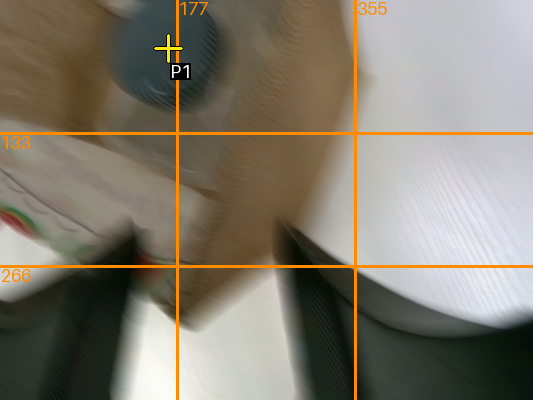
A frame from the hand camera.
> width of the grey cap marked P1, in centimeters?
3.4 cm.
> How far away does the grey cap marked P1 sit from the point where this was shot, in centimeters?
11.5 cm.
